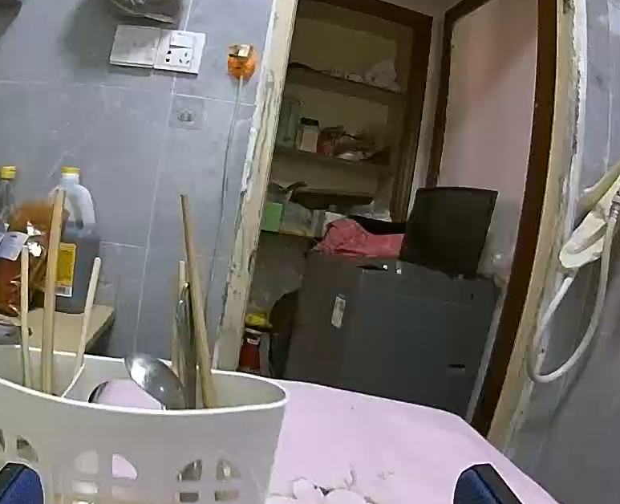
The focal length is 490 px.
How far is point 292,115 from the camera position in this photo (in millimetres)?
2234

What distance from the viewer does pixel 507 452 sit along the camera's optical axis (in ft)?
3.62

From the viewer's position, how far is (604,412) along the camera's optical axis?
932 mm

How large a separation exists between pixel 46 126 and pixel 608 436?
1333 millimetres

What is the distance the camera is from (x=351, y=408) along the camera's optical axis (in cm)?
59.0

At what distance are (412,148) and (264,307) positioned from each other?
1.01 meters

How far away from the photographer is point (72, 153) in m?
0.84

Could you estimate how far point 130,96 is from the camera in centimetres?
85.5

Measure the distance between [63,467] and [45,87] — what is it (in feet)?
2.75

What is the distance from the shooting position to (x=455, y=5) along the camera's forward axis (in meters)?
2.05

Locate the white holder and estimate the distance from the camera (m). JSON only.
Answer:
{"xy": [121, 469], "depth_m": 0.214}

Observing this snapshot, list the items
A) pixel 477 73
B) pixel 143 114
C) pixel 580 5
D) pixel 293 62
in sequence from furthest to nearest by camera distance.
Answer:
pixel 293 62 → pixel 477 73 → pixel 580 5 → pixel 143 114

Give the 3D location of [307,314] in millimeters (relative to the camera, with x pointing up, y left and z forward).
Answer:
(-218, 8, 1729)

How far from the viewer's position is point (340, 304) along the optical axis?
1.47 m

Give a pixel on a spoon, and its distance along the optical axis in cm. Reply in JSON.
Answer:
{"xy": [153, 381], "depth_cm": 25.6}

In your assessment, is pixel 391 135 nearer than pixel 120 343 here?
No

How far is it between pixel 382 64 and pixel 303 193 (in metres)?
0.76

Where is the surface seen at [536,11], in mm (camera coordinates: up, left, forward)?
(846, -794, 1429)

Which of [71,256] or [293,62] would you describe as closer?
[71,256]
